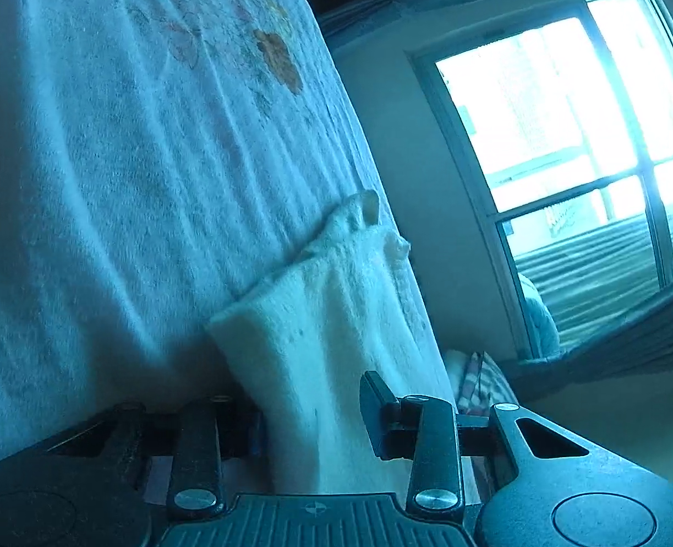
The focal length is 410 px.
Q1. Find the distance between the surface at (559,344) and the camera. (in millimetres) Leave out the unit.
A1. 1979

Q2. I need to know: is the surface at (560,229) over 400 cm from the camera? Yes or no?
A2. no

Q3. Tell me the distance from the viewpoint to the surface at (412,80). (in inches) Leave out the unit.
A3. 69.1

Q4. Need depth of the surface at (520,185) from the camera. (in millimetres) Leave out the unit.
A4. 1861

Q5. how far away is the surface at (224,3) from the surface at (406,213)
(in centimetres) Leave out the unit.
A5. 178.4

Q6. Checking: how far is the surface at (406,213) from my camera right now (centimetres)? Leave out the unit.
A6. 192.6

